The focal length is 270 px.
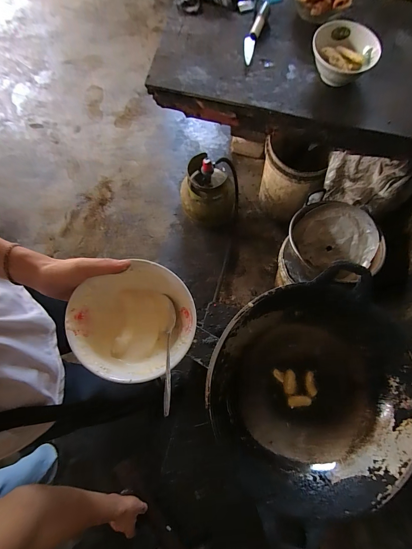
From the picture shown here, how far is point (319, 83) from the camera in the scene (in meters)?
0.84

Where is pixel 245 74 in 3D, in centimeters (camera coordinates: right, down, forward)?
(11.4, -51.4, 84.5)

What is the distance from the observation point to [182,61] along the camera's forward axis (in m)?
0.87

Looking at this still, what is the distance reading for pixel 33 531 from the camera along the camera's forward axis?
299 mm

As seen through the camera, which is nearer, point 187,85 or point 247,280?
point 187,85

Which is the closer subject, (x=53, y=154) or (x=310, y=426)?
(x=310, y=426)

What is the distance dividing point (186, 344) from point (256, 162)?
1709 millimetres

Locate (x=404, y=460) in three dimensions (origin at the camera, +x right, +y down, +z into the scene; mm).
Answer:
(387, 362, 440)

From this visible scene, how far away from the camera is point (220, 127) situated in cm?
192.7

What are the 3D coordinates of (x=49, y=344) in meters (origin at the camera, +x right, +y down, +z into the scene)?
(-0.292, 0.142, 0.511)

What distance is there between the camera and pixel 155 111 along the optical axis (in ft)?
6.63

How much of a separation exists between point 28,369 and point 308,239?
3.244 ft

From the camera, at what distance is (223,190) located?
4.509ft

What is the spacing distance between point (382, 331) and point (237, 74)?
2.519 ft

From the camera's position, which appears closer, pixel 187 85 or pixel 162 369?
pixel 162 369

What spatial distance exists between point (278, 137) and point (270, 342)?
1.26m

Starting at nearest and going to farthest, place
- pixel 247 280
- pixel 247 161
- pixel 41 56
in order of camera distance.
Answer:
1. pixel 247 280
2. pixel 247 161
3. pixel 41 56

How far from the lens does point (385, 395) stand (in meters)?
0.53

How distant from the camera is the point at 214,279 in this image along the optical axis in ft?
4.88

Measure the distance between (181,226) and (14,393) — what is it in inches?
51.30

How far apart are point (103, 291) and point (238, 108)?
2.171 ft

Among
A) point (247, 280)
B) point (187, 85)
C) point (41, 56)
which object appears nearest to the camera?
point (187, 85)

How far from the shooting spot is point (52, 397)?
46.4cm
